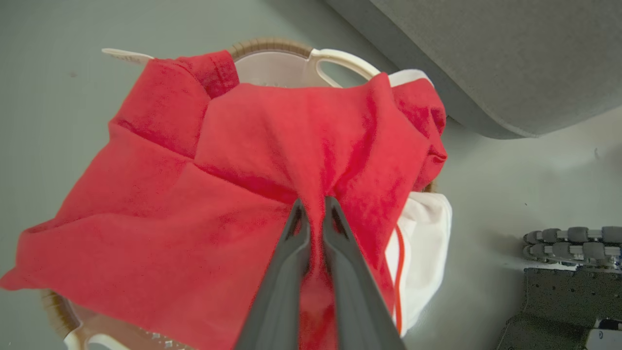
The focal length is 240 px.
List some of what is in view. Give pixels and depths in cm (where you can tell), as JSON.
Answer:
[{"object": "red shirt", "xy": [253, 161]}, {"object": "side handle", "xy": [345, 61], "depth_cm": 19.0}]

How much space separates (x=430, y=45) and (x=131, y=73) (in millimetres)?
427

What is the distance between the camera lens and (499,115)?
30.4 centimetres

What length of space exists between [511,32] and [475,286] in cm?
35.4

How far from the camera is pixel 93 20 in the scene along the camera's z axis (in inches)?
13.96

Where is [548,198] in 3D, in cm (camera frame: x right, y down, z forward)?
(45.8, 2.6, 44.1)

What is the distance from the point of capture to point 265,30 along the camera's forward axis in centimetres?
39.8

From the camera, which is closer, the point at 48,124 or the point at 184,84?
the point at 184,84

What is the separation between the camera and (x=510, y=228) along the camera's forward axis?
16.16 inches

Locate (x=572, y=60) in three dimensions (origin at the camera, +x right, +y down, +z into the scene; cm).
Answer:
(25.9, -12.4, 21.9)

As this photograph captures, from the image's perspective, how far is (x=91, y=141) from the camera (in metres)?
0.312

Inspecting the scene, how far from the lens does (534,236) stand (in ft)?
1.242

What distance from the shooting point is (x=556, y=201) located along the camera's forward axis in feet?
1.451

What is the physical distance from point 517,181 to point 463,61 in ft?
0.958

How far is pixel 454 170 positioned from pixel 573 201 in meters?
0.277

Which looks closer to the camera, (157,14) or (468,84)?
(468,84)

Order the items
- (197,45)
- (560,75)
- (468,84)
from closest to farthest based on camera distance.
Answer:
(560,75) → (468,84) → (197,45)

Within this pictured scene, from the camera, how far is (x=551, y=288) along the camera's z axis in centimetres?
33.8
